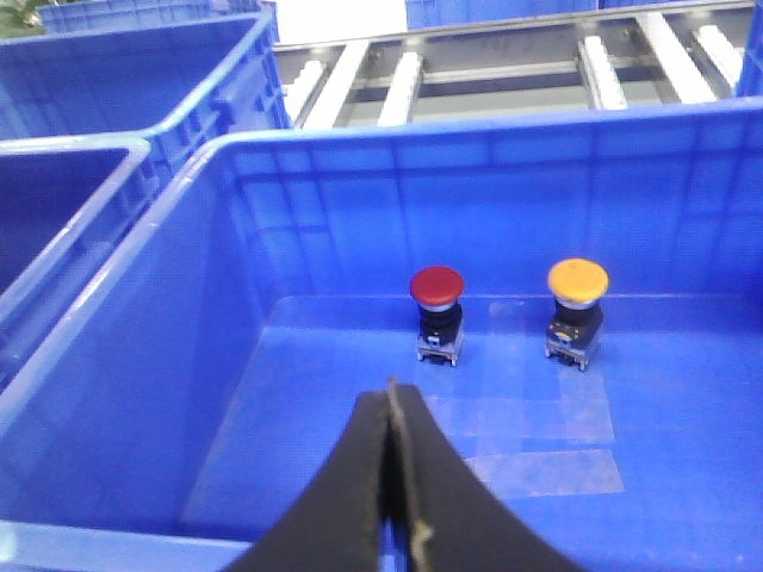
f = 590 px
### Pulling a string tight with the yellow button seen at (578, 280) as the anchor and the red button seen at (438, 285) as the far end, which way does it stretch in the image, right or left?
A) left
B) right
A

### Compared with the spot now at the image centre, does the yellow button seen at (578, 280) slip out of the picture later or earlier when the camera turns left?
A) earlier
B) later
A

### Would shoving the blue box seen at (179, 86) rightward bring it closer to the middle of the picture?
A) no
B) yes
B

